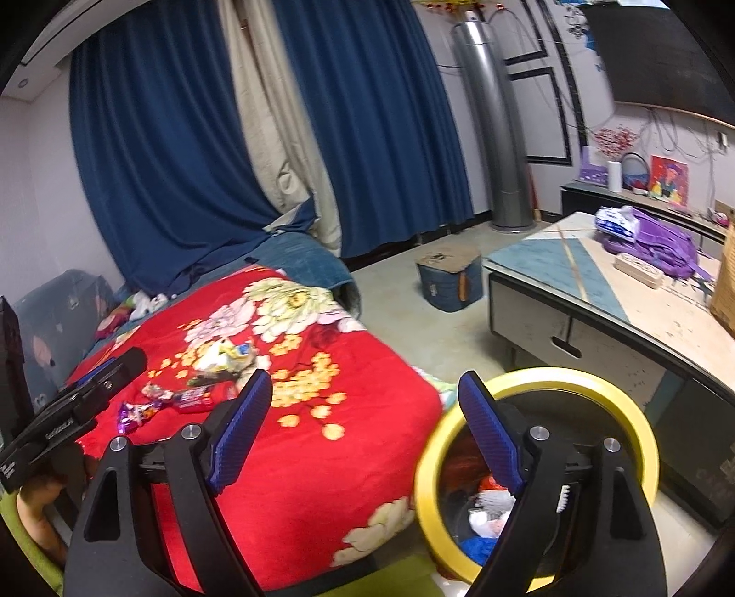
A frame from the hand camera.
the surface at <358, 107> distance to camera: 157.1 centimetres
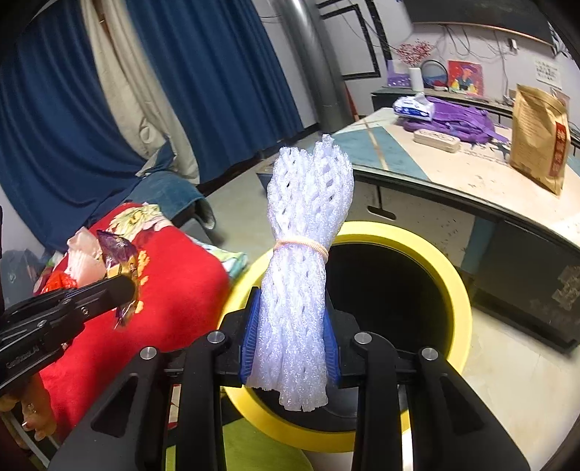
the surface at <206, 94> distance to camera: 150.0 centimetres
